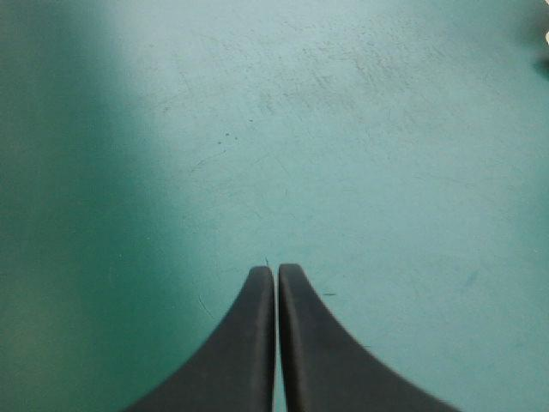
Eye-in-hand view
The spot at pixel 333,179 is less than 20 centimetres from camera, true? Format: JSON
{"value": false}
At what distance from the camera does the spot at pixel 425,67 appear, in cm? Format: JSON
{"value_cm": 48.1}
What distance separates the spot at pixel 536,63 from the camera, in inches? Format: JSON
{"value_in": 18.7}
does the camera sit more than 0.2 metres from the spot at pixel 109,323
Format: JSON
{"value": true}
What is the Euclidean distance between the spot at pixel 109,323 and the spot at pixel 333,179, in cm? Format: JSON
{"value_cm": 21.1}
